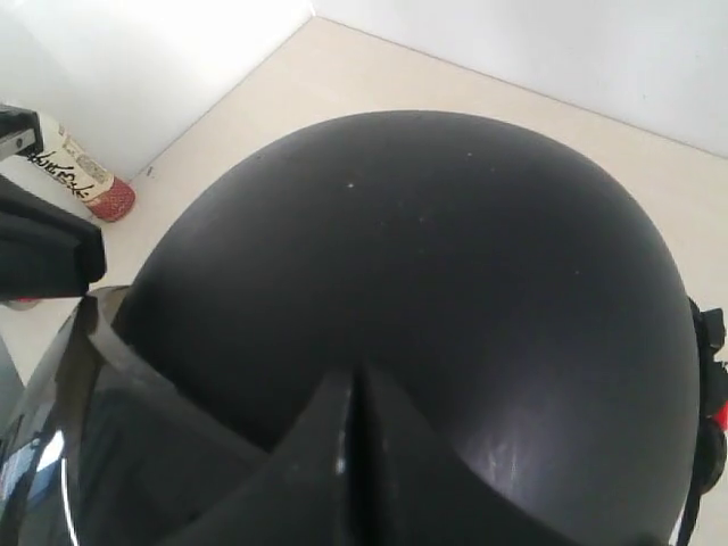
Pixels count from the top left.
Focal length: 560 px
How far away from the viewer does the spot at pixel 164,56 sit, in cm? Digits only.
=> 74.9
Figure out whether the spot at pixel 342,415 or the spot at pixel 221,118 is nearer the camera.
=> spot at pixel 342,415
Figure out whether the spot at pixel 212,150 or the spot at pixel 106,44 is nearer the camera.
=> spot at pixel 106,44
Say whether the spot at pixel 711,23 is located less than 90cm from the camera that shot this.
=> yes
Depth estimate for the spot at pixel 505,96, please. (in cm) Digits only.
=> 68.5
How far would I have to move to get from the spot at pixel 342,415 to the spot at pixel 164,56 in a straight line, in cm? Digits only.
=> 76.1
Can you measure the spot at pixel 106,44 to the spot at pixel 212,150, in cm? Digits only.
=> 18.6
